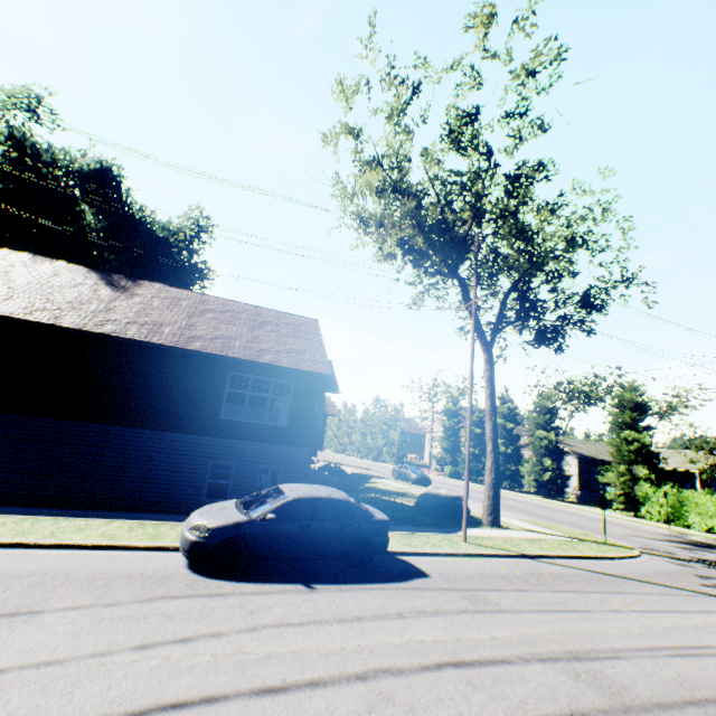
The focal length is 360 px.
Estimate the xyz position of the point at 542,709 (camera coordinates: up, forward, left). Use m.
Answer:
(-4.30, 4.38, -2.25)

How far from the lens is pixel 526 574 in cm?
982

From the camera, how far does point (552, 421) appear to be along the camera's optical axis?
3641cm

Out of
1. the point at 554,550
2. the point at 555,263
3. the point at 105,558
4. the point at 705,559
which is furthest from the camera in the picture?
the point at 555,263

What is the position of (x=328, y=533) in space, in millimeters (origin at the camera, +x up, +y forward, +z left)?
(-4123, 8430, 698)

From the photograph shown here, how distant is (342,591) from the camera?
7199mm

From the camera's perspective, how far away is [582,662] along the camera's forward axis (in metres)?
5.58

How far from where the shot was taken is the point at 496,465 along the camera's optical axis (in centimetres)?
1695

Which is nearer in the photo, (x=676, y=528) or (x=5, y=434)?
(x=5, y=434)

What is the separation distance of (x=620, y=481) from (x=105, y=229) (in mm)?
49187

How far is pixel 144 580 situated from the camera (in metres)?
6.64

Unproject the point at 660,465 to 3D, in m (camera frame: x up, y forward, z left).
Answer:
(-11.53, 38.25, -32.33)

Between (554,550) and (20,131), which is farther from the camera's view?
(20,131)

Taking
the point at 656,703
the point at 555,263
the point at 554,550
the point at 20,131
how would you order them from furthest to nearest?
the point at 20,131, the point at 555,263, the point at 554,550, the point at 656,703

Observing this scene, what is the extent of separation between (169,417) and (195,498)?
341 centimetres

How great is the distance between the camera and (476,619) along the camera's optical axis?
6.66m

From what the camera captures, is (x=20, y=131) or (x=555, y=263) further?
(x=20, y=131)

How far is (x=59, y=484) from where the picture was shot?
13000 mm

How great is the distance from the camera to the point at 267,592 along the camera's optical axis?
22.1 feet

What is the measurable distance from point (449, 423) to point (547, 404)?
16.4 meters

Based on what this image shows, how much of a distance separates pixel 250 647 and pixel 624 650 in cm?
627

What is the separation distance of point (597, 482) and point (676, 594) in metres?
6.24

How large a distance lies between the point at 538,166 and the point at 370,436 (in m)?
67.9
